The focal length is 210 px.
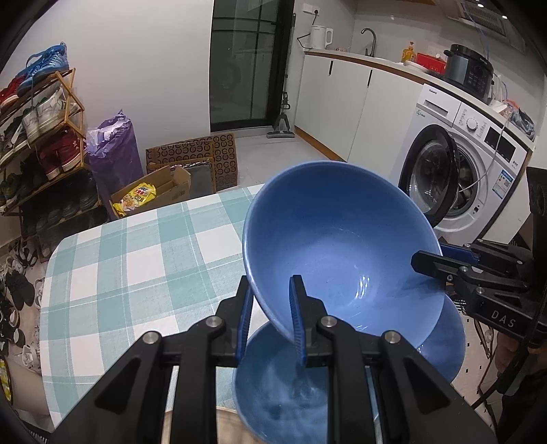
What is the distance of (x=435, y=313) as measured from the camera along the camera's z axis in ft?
0.362

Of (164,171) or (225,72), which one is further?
(225,72)

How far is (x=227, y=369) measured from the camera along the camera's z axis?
0.769 feet

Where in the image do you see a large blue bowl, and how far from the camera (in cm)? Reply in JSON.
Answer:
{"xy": [342, 253], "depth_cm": 20.7}

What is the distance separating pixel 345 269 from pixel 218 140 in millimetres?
1060

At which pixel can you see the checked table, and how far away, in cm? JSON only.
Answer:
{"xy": [136, 266], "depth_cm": 32.5}

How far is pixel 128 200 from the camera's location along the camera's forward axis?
676 mm

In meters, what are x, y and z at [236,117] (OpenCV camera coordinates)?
(-0.317, -0.984, 1.684)

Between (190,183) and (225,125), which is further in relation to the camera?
(225,125)

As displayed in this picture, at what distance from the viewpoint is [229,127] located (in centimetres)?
170.9

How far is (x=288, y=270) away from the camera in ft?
0.604

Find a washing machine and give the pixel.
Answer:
(461, 177)

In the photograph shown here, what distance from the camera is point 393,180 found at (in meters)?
1.009

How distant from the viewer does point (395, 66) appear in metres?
0.780

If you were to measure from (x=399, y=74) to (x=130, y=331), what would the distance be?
1.501m

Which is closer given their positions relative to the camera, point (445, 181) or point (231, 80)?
point (445, 181)

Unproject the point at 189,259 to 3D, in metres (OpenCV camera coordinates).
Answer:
(-0.149, 0.059, 0.354)

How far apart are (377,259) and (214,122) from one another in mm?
1824

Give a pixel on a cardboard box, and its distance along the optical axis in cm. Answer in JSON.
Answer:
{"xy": [165, 195], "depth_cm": 70.8}

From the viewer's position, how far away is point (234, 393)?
0.147 metres

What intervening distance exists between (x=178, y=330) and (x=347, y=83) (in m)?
1.628
